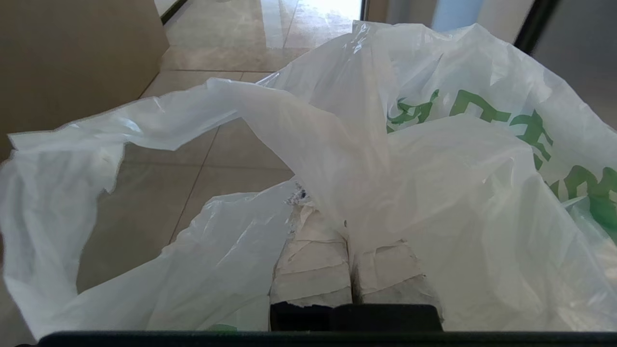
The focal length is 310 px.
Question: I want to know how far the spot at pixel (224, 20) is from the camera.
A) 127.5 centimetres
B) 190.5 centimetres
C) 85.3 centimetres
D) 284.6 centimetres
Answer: B

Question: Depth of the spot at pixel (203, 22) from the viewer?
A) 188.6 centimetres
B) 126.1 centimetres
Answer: A

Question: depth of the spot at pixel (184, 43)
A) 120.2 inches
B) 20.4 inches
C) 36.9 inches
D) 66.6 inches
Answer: D

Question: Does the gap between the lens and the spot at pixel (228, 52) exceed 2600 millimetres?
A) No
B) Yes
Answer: A

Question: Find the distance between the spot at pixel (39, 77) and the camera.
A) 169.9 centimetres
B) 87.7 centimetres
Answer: B

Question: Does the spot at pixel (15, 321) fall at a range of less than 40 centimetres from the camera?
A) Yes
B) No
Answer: B

